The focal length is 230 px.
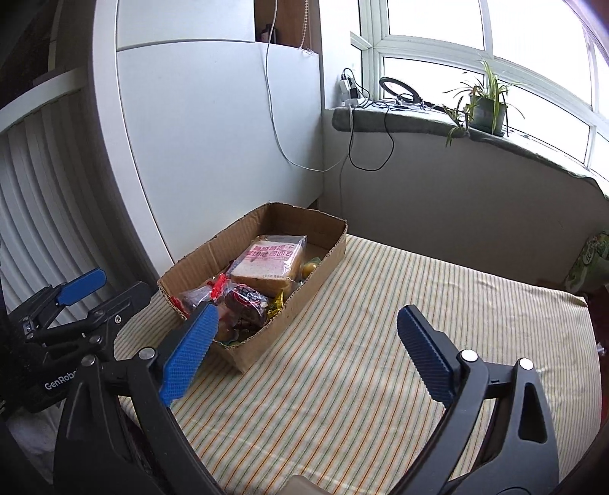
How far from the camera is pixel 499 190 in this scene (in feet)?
1.729

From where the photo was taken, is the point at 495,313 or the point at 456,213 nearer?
the point at 495,313

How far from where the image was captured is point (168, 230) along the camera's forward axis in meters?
0.350

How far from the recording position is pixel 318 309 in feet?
1.011

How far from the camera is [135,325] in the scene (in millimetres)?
279

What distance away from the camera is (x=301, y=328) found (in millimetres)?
286

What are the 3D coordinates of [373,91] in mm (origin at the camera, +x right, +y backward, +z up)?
(410, -1164, 891)

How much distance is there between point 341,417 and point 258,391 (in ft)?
0.305

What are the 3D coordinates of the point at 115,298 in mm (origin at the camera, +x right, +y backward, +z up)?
(-119, -108, -37)

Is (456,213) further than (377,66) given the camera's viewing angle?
No

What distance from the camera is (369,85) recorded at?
1146mm

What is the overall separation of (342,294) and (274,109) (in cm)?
45.1

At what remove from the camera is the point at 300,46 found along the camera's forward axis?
0.540 m

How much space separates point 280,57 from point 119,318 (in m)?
0.611

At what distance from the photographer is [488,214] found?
58.2 cm

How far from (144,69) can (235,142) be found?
0.247 meters

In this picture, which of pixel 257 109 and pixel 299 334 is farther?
pixel 257 109

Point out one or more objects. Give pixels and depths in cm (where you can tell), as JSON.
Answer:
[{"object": "striped tablecloth", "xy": [418, 305]}, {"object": "potted plant", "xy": [483, 106], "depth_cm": 44.4}, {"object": "cardboard box", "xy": [323, 266], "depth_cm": 30.3}, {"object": "windowsill", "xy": [437, 122], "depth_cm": 54.0}, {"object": "bagged bread loaf", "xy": [272, 263], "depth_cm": 30.2}, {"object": "green packet", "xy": [588, 263]}]
